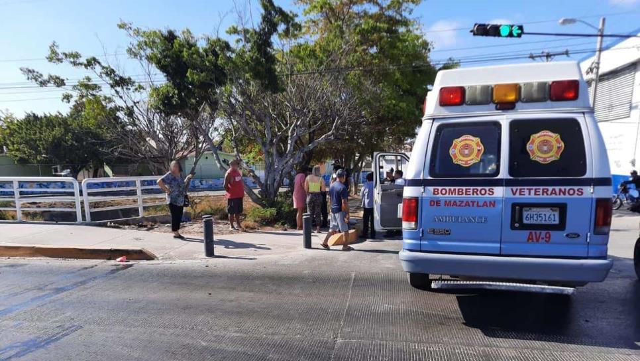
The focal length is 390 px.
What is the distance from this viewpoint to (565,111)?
3.92 m

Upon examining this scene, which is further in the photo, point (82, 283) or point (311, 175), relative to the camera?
point (311, 175)

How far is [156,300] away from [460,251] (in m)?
3.88

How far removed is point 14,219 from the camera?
1051cm

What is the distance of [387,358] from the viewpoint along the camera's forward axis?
11.5ft

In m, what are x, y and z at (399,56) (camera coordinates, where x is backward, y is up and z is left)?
(-16.25, 5.21, -3.35)

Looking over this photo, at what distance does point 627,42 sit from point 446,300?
57.5 ft

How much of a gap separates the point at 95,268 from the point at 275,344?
4576 millimetres

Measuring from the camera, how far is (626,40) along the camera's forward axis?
1623 centimetres

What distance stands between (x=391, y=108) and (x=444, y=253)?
1203 cm

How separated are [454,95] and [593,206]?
68.9 inches

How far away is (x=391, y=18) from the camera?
1741 centimetres

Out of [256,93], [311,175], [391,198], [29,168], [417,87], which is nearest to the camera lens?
[391,198]

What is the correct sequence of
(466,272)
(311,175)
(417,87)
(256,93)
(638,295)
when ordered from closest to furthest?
(466,272), (638,295), (311,175), (256,93), (417,87)

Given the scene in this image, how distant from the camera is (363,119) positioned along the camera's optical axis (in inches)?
630

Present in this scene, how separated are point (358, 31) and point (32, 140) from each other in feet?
97.6

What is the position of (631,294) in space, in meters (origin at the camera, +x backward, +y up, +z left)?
(-5.12, -1.50, -4.11)

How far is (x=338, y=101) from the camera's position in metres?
14.0

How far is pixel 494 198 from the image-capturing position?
4.02 meters

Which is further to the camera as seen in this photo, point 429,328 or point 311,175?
point 311,175

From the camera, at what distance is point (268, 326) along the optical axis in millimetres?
4262

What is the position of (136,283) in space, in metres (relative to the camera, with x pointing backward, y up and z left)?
(-5.89, -1.56, 2.78)

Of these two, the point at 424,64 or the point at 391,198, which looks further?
the point at 424,64
